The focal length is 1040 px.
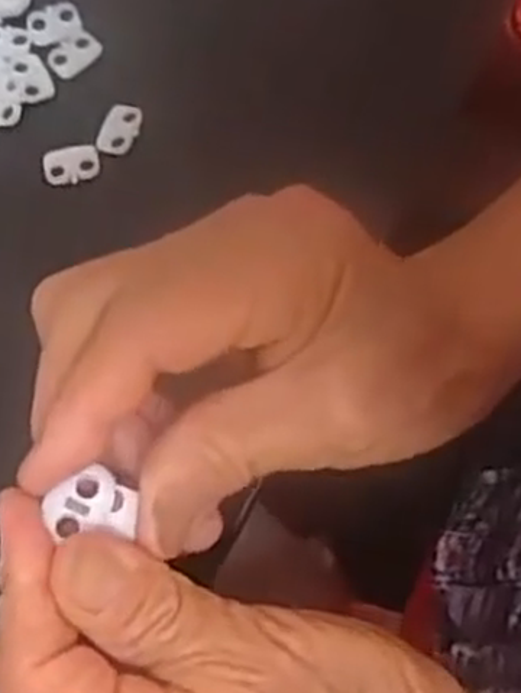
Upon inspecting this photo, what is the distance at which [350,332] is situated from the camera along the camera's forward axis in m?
0.233

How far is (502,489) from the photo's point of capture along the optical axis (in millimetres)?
427

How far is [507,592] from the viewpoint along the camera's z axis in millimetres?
392

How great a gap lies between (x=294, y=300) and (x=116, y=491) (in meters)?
0.061

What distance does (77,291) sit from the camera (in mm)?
244

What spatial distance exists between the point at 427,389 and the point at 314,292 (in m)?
0.038

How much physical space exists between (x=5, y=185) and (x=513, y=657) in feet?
0.813

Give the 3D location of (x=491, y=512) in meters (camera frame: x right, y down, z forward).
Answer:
(0.096, 0.070, 0.432)

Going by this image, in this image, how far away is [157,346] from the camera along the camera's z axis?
0.225 m

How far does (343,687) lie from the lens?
8.94 inches

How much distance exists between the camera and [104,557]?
22.7 cm

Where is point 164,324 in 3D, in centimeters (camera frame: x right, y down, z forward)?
(-2.1, -0.4, 22.4)

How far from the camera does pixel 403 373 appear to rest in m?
0.240

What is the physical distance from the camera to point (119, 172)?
360 millimetres

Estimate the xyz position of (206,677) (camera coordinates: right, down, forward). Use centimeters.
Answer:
(-1.2, 7.2, 21.9)
